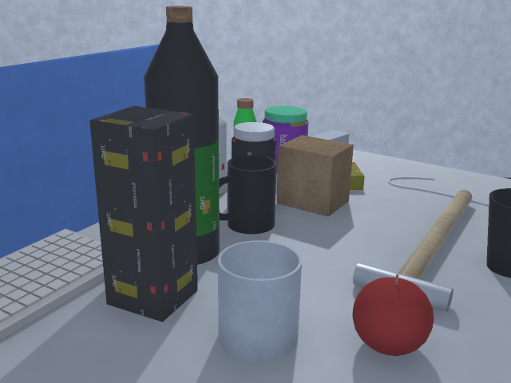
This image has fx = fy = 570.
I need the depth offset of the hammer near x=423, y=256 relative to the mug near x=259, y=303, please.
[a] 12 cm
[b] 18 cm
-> b
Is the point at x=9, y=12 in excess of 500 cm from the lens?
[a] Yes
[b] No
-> b
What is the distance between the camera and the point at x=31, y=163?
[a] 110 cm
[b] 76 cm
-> a
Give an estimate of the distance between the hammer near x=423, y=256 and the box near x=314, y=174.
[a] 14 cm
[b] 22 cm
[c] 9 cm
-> b
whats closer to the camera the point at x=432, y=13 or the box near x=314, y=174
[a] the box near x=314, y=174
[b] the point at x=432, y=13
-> a
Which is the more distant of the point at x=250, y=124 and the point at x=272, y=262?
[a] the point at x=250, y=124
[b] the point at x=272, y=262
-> a
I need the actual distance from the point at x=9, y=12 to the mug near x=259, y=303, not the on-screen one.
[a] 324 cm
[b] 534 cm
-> a
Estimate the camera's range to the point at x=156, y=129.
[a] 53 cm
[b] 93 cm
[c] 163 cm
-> a
